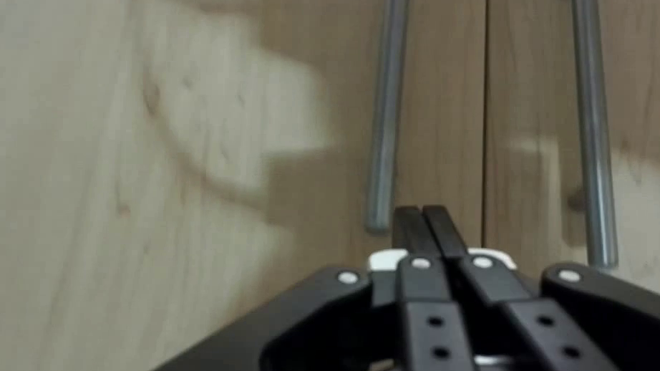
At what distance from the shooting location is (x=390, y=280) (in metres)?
0.126

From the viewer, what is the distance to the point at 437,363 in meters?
0.086

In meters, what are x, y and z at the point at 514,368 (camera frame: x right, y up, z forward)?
(0.033, -0.033, 0.094)

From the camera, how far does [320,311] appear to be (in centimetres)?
10.9

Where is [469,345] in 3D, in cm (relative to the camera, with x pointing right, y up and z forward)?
(2.4, -2.8, 9.0)

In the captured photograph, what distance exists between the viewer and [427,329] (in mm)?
95

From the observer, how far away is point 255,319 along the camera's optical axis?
0.106 meters

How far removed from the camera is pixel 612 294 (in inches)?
4.43

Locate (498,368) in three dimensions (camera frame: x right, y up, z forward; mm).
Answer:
(30, -33, 94)

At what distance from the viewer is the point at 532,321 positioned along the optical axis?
3.83 inches

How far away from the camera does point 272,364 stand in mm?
98

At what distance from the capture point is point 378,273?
0.426 ft
